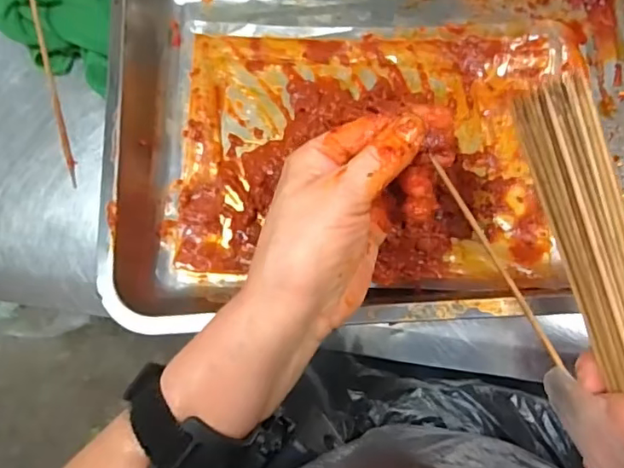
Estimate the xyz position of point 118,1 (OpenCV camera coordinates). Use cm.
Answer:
(-13.5, -16.6, 40.1)

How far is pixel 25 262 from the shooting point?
433mm

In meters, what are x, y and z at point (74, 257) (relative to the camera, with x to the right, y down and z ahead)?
(-0.171, 0.017, 0.424)

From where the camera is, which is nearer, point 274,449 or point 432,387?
point 274,449

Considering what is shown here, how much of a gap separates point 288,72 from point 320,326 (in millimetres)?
224

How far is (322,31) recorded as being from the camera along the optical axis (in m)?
0.407

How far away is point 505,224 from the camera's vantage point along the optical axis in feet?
1.193

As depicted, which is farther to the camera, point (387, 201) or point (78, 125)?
point (78, 125)

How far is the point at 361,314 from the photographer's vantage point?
32.3cm

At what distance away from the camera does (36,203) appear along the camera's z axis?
1.430 feet

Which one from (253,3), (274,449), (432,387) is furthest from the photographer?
(253,3)

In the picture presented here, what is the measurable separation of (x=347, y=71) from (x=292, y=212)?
198 mm

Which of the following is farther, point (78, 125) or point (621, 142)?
point (78, 125)

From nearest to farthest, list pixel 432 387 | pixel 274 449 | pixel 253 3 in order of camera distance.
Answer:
1. pixel 274 449
2. pixel 432 387
3. pixel 253 3

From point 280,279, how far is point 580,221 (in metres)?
0.145

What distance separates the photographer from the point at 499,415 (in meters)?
0.339

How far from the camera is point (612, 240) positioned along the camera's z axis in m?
0.242

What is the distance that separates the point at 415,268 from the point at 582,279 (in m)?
0.122

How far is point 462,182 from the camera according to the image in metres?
0.357

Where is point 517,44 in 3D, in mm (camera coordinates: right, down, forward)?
(149, -137, 373)

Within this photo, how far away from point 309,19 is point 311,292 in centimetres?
26.2

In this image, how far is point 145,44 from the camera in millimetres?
404

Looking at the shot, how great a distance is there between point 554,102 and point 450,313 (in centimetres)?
13.4
